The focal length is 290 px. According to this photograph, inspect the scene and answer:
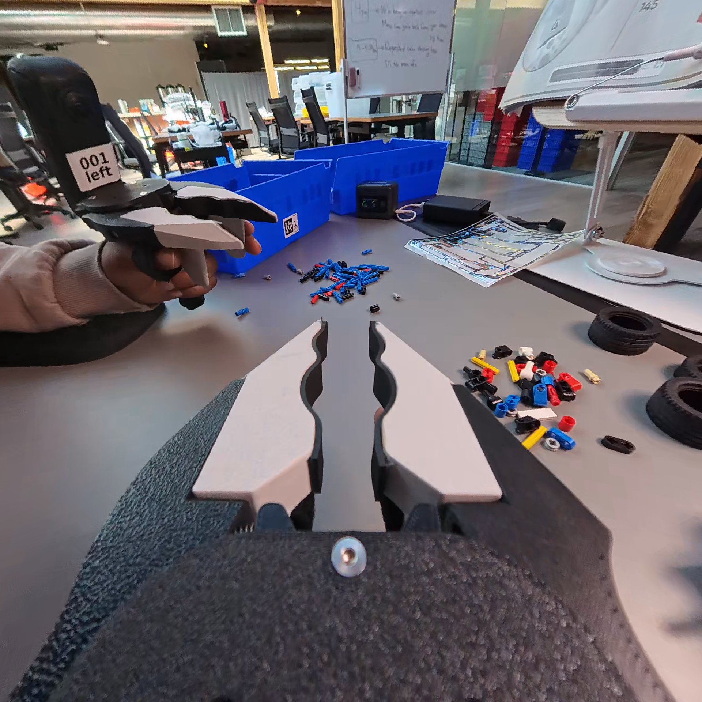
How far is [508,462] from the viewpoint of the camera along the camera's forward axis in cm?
6.9

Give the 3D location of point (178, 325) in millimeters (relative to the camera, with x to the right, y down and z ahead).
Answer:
(-193, -28, 329)

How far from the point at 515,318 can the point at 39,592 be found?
384 mm

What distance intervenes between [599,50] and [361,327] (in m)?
0.35

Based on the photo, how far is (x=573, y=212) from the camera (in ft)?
8.52

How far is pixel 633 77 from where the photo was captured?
265mm

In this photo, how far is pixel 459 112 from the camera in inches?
186.28

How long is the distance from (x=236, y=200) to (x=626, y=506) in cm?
32.9

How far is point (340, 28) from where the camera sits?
419.6 centimetres

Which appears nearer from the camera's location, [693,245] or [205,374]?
[205,374]

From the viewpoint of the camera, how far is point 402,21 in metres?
2.27

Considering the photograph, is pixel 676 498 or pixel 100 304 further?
pixel 100 304

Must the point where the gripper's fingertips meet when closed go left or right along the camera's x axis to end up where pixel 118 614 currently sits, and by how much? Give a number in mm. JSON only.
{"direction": "left", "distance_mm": 35}

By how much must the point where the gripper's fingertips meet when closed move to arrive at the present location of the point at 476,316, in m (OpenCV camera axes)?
(0.129, -0.021, 0.151)

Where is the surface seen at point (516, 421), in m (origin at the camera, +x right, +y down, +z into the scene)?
(0.109, 0.046, 0.194)

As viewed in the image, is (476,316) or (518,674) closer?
(518,674)

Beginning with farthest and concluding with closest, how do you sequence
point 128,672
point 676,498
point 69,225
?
1. point 69,225
2. point 676,498
3. point 128,672

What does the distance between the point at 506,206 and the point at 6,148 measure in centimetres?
513.0

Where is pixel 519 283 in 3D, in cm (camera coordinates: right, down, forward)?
(20.1, -8.1, 35.1)

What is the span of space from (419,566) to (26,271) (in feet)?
1.27

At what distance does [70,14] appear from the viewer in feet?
15.70

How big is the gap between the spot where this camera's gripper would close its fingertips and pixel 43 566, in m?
0.21

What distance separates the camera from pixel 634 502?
0.522 feet

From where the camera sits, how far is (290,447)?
0.240 feet

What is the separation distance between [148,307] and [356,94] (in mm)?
3032

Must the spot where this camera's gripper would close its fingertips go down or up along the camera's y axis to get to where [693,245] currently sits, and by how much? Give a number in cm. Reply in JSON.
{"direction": "up", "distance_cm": 68.2}

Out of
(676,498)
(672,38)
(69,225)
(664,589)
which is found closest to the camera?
(664,589)
